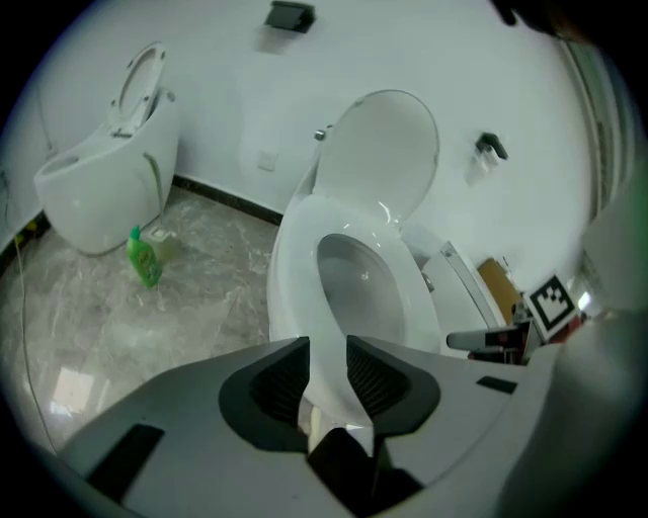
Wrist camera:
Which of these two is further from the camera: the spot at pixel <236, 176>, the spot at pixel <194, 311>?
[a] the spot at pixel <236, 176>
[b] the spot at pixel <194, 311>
a
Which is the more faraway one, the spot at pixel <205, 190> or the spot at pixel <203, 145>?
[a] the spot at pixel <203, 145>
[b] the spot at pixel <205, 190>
b
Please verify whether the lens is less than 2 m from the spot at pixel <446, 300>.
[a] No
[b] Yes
b
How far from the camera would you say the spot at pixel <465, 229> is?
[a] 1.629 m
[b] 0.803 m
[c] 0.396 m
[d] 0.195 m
b
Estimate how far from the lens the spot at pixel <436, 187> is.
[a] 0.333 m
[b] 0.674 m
b
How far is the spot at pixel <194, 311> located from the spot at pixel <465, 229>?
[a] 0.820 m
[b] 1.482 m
b
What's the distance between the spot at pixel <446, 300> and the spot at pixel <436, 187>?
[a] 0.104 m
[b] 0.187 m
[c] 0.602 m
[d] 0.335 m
c
